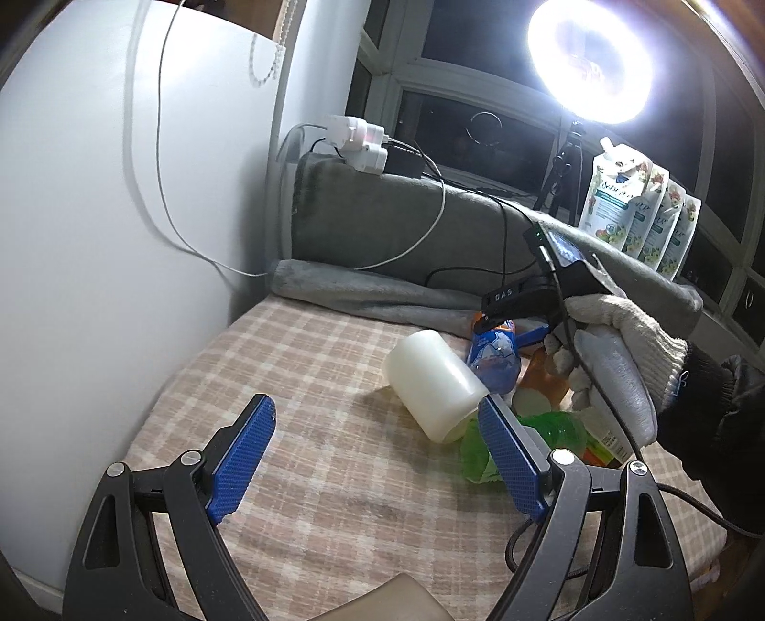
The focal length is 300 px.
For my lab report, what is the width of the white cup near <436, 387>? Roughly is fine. About 7 cm.
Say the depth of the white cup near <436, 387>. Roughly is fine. About 25 cm.
